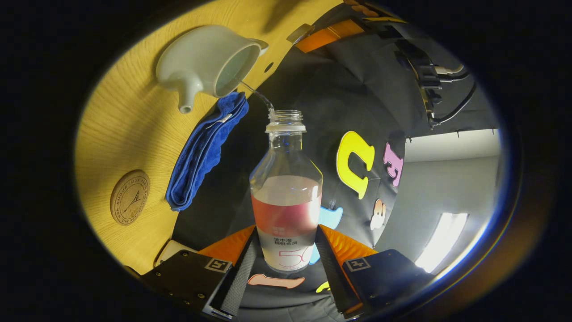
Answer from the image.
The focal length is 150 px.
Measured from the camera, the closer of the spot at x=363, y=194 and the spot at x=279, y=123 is the spot at x=279, y=123.
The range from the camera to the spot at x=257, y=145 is 50 centimetres.
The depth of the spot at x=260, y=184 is 10 centimetres.
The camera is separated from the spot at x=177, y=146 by 17 centimetres.
